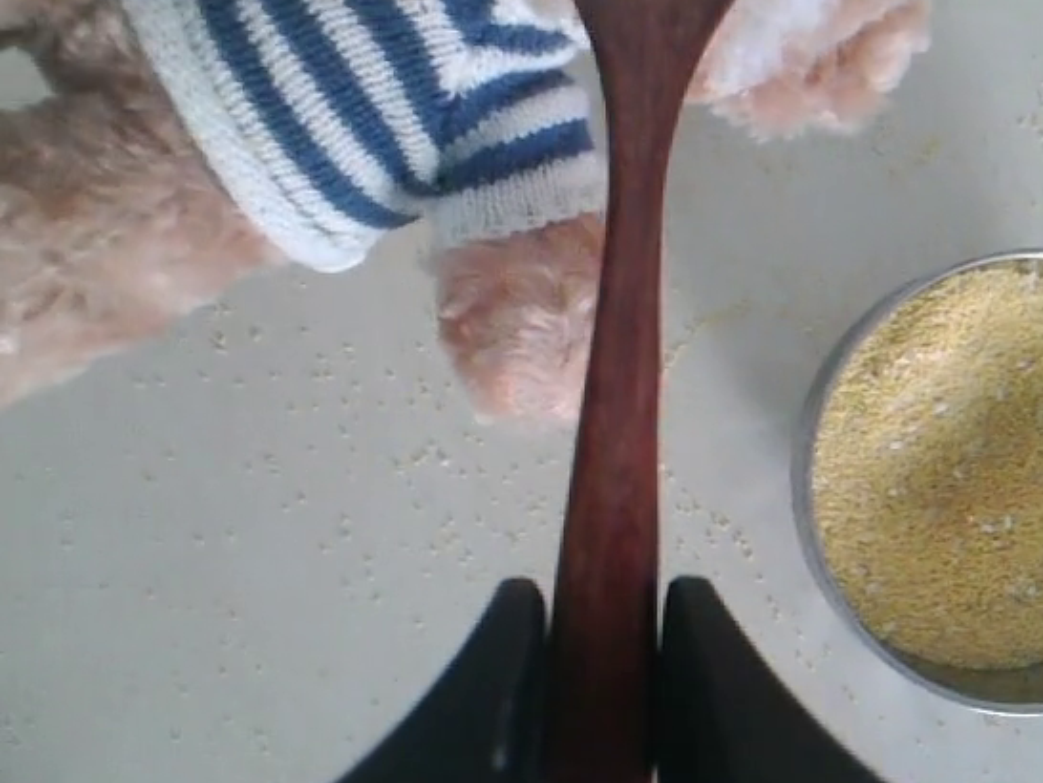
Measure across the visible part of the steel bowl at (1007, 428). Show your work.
True size ≈ 13.9 cm
Edge pixels: (1007, 253), (1007, 713)
Apparent size = 713 − 253 = 460 px
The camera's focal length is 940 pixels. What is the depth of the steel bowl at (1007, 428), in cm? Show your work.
Depth = focal length × true size / apparent size = 940 × 13.9 / 460 = 28.4 cm
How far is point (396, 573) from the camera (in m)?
0.331
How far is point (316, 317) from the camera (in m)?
0.328
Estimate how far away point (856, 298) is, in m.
0.346
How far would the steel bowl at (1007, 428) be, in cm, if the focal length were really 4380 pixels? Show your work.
Depth = focal length × true size / apparent size = 4380 × 13.9 / 460 = 132.4 cm
